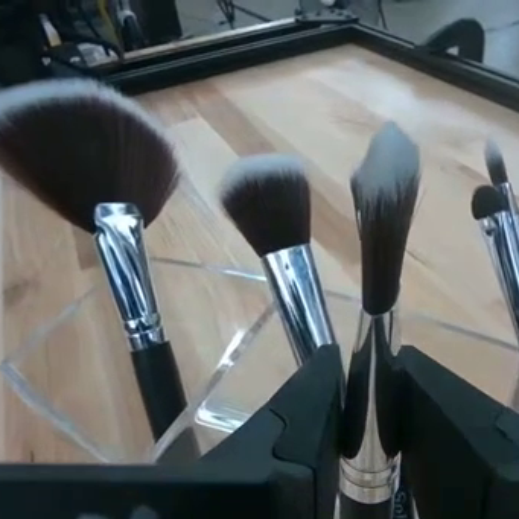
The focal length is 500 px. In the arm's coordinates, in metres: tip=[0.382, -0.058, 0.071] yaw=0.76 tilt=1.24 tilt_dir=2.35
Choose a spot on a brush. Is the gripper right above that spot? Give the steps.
Brush: pixel (381, 261)
Where the gripper would land: (367, 360)
Error right in the picture ≈ 0.002 m
Error up in the picture ≈ -0.006 m (measured parallel to the ground, though from here the point appears above the landing spot)
Picture right, in the arm's axes = (cos(yaw), sin(yaw)) = (cos(0.76), sin(0.76)) = (0.725, 0.689)
Picture up, in the arm's axes = (-sin(yaw), cos(yaw)) = (-0.689, 0.725)
Move = error right · picture right + error up · picture up = 0.002 · (0.725, 0.689) + (-0.006) · (-0.689, 0.725) = (0.006, -0.003) m
Target = tip + move = (0.382, -0.058) + (0.006, -0.003) = (0.388, -0.061) m
Distance to move = √(0.006² + (-0.003)²) = 0.007 m
Lined up (within 0.02 m)? 0.007 < 0.02, so yes
